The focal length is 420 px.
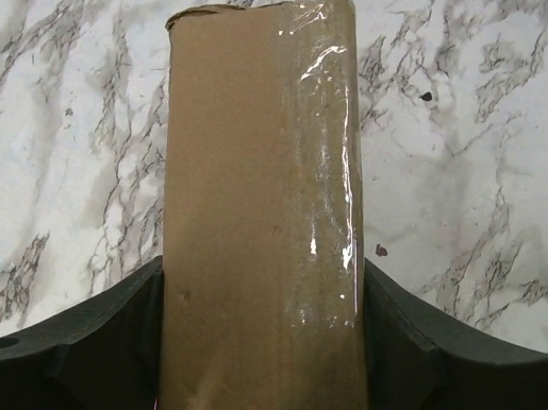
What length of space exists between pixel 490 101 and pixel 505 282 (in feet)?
0.440

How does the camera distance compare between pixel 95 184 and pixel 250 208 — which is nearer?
pixel 250 208

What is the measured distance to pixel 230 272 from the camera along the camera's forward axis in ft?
0.399

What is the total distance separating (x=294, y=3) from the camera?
13.6 centimetres

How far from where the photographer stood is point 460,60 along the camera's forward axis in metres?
0.320

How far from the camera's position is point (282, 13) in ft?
0.445

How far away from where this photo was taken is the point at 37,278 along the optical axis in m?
0.323

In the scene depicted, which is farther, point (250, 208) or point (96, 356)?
point (250, 208)

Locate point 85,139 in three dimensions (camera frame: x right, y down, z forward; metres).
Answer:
(-0.154, -0.053, 0.344)

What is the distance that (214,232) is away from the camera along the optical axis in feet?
0.410

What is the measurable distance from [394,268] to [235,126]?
201mm

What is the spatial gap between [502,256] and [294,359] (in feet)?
0.755

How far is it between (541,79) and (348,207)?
0.276 meters

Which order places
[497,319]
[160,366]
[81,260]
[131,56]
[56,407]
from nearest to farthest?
[56,407] < [160,366] < [497,319] < [81,260] < [131,56]

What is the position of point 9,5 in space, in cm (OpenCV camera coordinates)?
(-24.1, -18.1, 38.3)

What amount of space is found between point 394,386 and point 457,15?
0.328 metres

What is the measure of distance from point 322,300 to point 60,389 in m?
0.069

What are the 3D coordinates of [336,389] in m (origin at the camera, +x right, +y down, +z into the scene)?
(0.017, 0.051, 0.113)

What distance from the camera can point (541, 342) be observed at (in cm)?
27.0

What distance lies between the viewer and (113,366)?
0.297 ft

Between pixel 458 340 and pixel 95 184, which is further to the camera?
pixel 95 184

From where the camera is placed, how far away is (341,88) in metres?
0.130

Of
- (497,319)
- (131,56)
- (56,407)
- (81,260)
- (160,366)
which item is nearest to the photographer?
(56,407)
